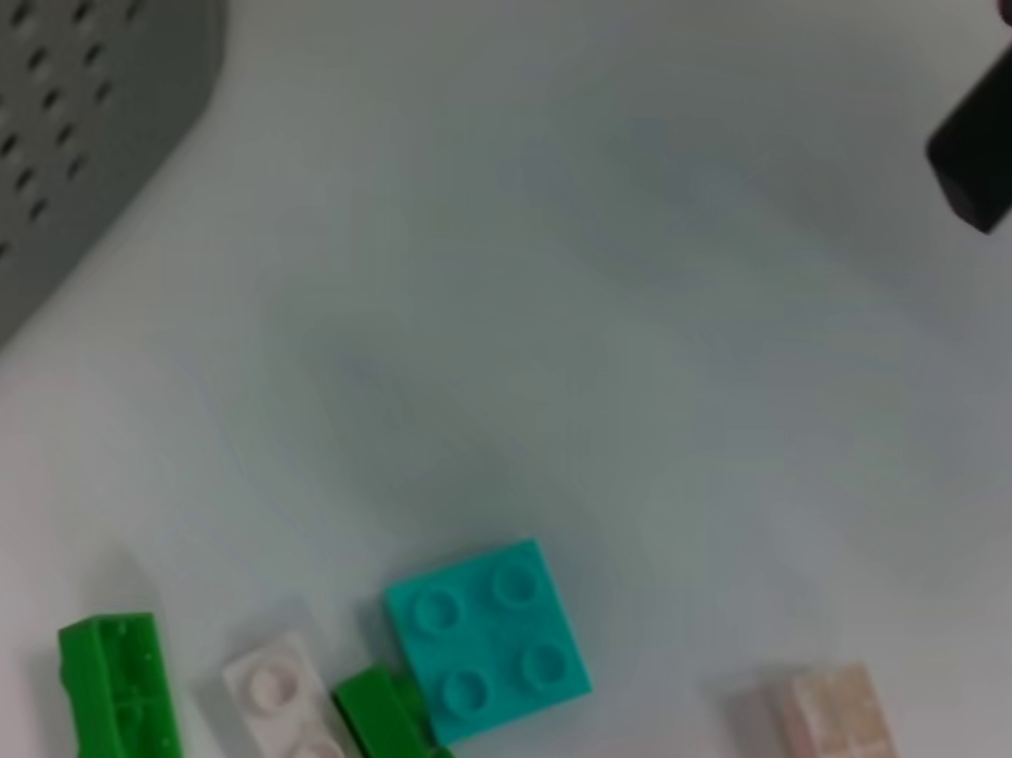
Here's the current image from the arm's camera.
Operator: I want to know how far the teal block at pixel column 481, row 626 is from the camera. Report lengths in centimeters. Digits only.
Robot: 20.8
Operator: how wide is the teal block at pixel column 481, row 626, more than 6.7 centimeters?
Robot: no
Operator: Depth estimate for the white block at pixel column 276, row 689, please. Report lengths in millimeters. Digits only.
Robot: 201
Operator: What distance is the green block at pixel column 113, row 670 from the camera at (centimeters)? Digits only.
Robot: 19.8
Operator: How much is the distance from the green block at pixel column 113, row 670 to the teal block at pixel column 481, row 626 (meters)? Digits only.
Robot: 0.066
